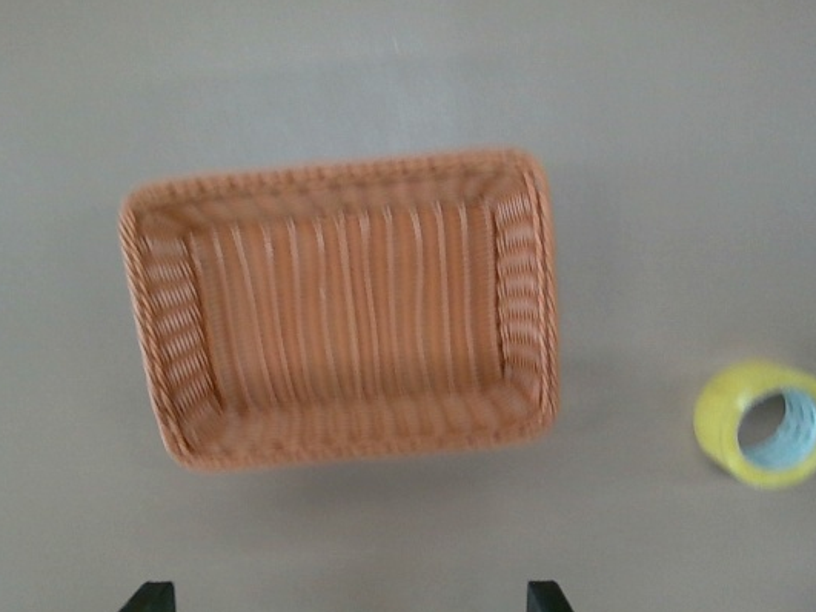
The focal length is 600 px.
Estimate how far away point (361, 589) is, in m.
0.612
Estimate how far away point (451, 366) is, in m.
0.554
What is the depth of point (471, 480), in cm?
58.7
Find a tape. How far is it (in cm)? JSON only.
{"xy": [732, 400], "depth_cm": 54.3}
